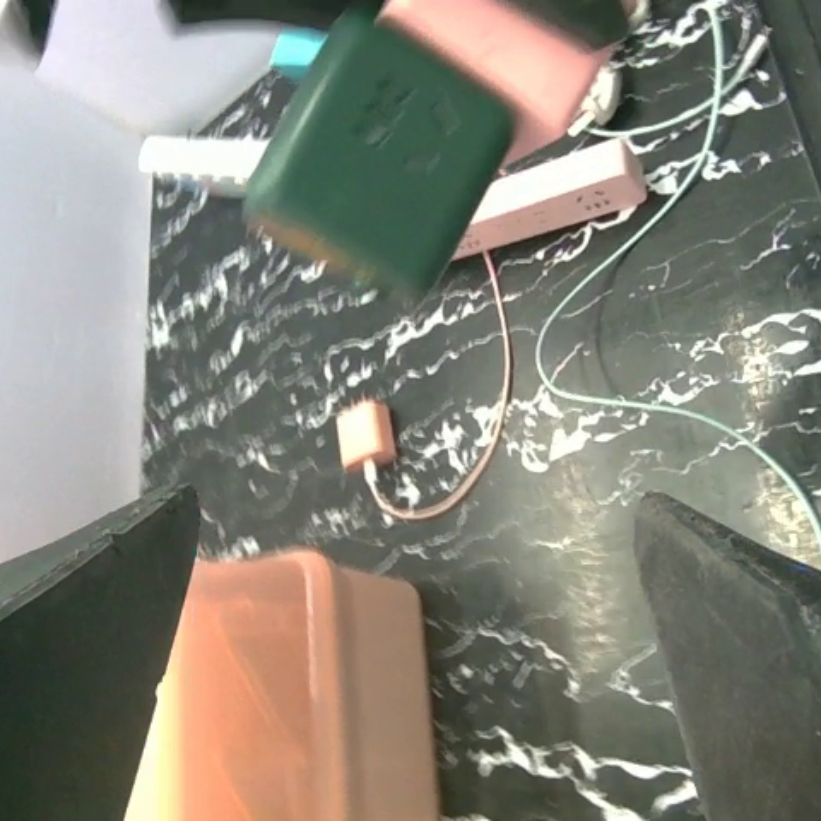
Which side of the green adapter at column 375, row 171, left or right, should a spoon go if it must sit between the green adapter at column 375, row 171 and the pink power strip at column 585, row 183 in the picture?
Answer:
right
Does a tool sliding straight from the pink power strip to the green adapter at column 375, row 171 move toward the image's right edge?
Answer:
no
